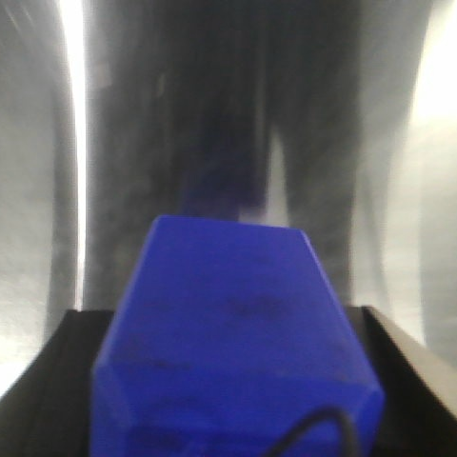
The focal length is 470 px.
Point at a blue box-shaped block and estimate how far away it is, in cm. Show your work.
Location: (229, 342)
Endpoints: (107, 336), (355, 336)
Apparent size = 355 - 107 = 248 px
Actual size ≈ 3.7 cm
Distance = focal length * actual size / apparent size = 470 * 3.7 / 248 = 7.0 cm
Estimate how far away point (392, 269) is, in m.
0.188
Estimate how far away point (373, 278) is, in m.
0.188
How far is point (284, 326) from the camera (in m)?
0.072
